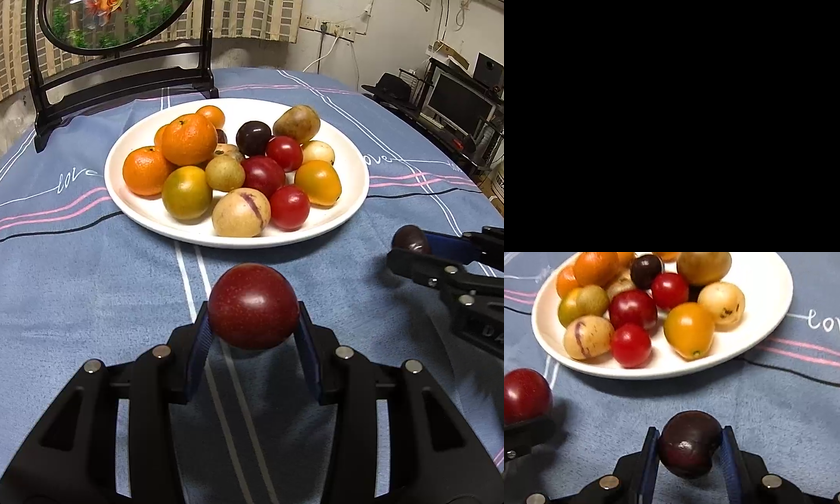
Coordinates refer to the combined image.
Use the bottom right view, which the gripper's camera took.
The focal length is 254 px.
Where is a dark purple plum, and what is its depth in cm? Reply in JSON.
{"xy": [690, 443], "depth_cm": 10.6}
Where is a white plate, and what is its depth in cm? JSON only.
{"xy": [769, 295], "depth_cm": 21.9}
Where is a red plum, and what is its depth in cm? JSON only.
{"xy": [523, 395], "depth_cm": 12.8}
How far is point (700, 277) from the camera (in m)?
0.188
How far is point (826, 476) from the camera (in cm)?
13.3
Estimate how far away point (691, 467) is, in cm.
10.5
